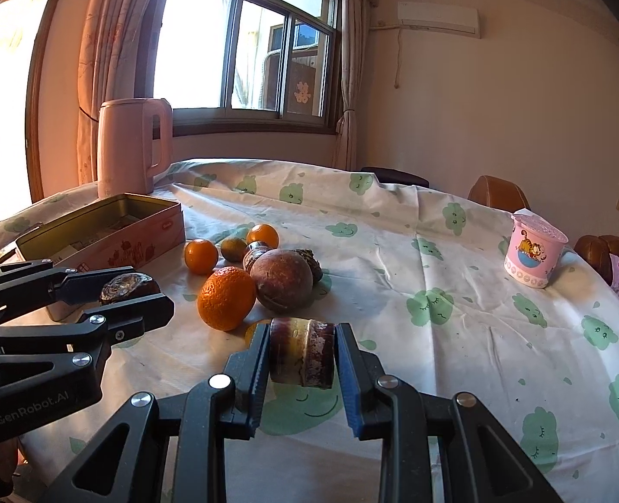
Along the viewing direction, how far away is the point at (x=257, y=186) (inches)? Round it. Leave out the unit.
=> 19
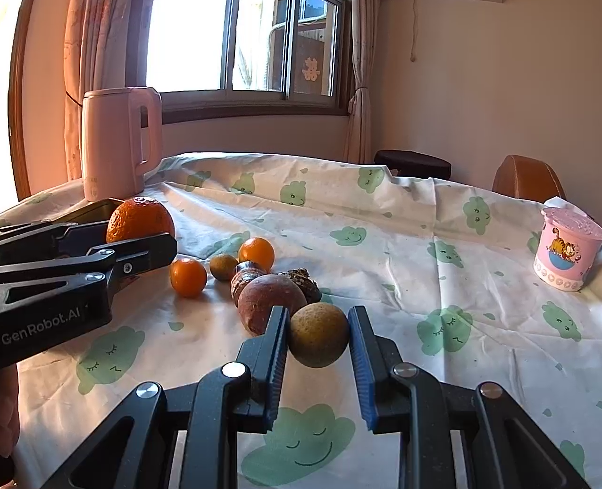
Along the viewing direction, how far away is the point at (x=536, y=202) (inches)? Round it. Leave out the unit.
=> 15
